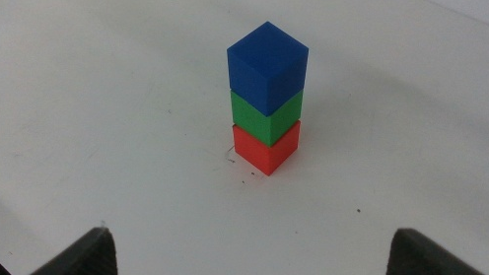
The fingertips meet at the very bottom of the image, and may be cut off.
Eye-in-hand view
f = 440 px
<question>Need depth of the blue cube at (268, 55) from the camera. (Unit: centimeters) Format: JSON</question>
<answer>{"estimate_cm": 36}</answer>
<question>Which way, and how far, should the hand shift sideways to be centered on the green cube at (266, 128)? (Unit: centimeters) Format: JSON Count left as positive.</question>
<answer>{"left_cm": -3}</answer>
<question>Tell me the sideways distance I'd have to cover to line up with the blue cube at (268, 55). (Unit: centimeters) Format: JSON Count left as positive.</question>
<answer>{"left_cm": -3}</answer>
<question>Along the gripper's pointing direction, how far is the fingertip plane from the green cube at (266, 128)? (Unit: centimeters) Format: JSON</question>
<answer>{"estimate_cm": 30}</answer>
